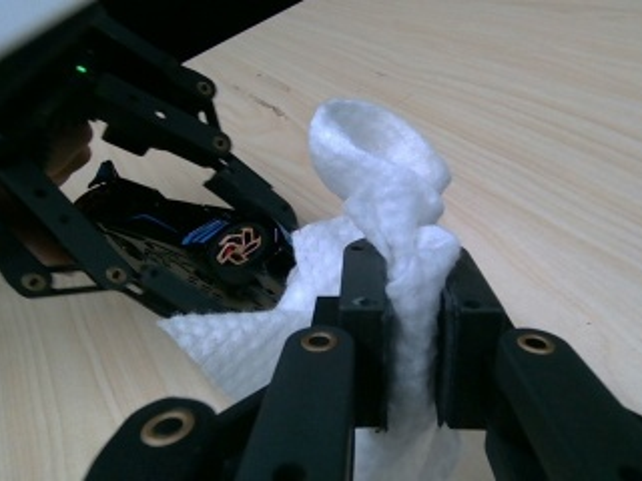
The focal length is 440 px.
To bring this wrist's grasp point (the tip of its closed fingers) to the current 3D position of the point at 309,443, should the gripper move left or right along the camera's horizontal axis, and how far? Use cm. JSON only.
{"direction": "left", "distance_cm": 2.0}

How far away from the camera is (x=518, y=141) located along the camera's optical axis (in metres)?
0.244

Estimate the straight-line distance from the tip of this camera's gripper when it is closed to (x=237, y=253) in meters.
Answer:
0.077

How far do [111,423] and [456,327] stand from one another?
182 mm

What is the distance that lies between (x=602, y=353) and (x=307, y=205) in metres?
0.167

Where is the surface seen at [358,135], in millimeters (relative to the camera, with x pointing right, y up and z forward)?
(10, 27, 113)

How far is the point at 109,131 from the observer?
186 mm

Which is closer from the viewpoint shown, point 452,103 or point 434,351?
point 434,351

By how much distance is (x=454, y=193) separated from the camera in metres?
0.231

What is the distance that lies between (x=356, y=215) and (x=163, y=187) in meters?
0.253

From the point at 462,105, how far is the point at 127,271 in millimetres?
229

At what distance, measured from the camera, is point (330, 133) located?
105mm

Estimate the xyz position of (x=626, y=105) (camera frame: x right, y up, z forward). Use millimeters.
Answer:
(178, 79, 237)

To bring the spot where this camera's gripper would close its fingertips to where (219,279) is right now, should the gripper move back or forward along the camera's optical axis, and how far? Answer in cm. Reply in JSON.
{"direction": "forward", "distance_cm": 5.7}

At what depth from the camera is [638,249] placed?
0.176 metres

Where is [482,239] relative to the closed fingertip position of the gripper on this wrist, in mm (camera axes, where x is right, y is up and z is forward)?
(59, 7, 93)

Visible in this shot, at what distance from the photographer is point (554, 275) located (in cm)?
18.0

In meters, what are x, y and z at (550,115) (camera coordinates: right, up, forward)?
(0.138, 0.076, 0.251)

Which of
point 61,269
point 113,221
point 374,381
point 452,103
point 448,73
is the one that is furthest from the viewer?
point 448,73

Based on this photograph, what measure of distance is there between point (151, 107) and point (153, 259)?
0.187ft

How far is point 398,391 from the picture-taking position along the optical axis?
8.2 cm

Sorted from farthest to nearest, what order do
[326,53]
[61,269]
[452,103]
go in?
[326,53] > [452,103] > [61,269]

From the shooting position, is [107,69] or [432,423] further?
[107,69]

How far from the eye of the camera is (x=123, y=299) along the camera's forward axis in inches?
9.87

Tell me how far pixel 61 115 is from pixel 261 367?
4.54 inches

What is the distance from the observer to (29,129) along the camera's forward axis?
0.465 ft

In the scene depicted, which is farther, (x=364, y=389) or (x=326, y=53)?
(x=326, y=53)
